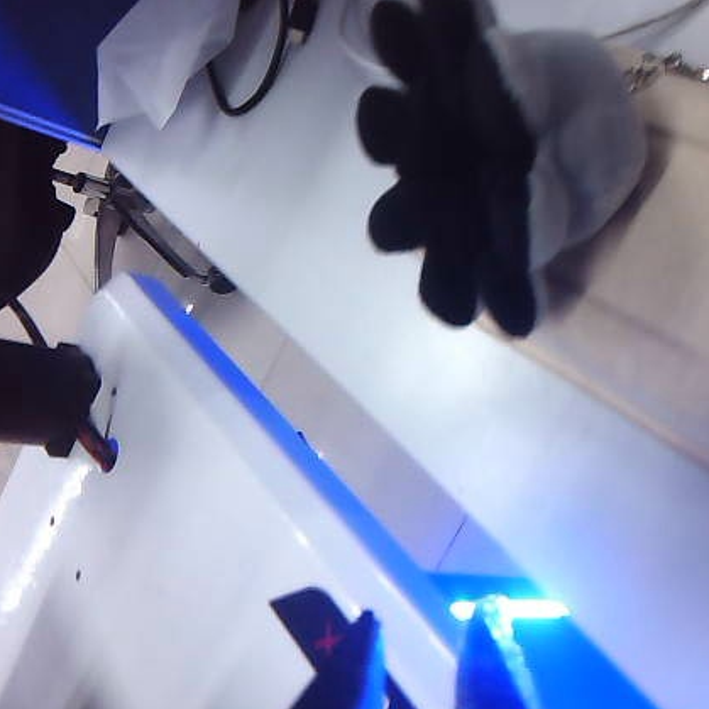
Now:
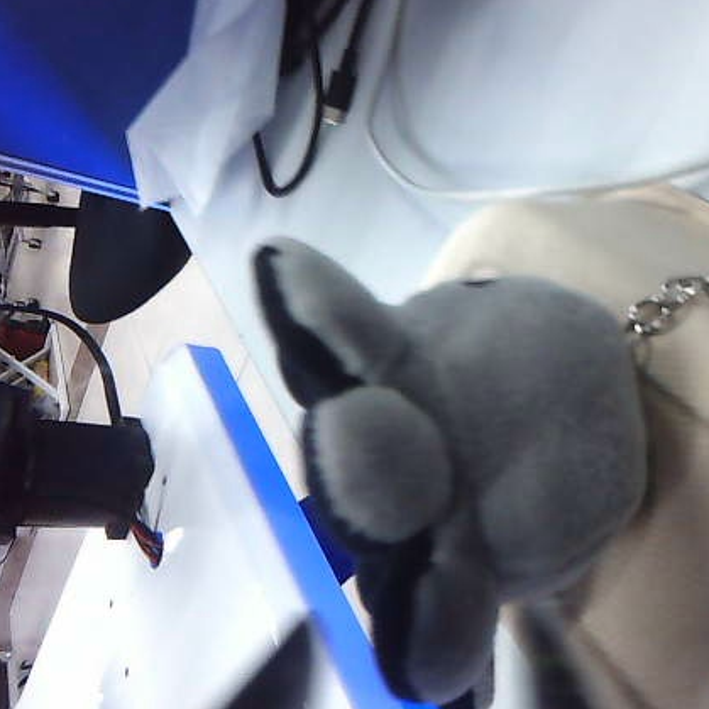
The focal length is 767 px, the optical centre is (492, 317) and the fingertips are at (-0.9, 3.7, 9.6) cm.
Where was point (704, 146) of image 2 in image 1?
[641, 11]
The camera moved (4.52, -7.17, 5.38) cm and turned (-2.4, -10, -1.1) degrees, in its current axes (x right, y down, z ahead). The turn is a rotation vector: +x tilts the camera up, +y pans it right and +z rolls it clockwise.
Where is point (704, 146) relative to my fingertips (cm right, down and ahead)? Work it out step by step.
Match in image 1: (641, 11)
Lens distortion: small
Corrected for the turn = (641, 11) rotated by (2.4, 10, 1.1) degrees = (797, -40)
Disparity in y = -40 - 146 = -186 px
Pixels from centre = -40 - 317 = -357 px
Depth = (focal length × move down - pixels from centre × move ahead) / disparity = (767 × (-7.17) - (-357) × 5.38) / (-186) = (-5499.39 - (-1920.66)) / (-186) = -3578.73 / (-186) = 19.2 cm
Right of the camera = (x - centre x) × depth / focal length = (704 - 492) × 19.2 / 767 = 5.3 cm
Down from the camera = (y - centre y) × depth / focal length = (146 - 317) × 19.2 / 767 = -4.3 cm
Offset = (right, down, depth) - fingertips = (5.3, -4.3, 19.2) - (-0.9, 3.7, 9.6) = (6.2, -8.0, 9.6) cm
Between the fingers? no
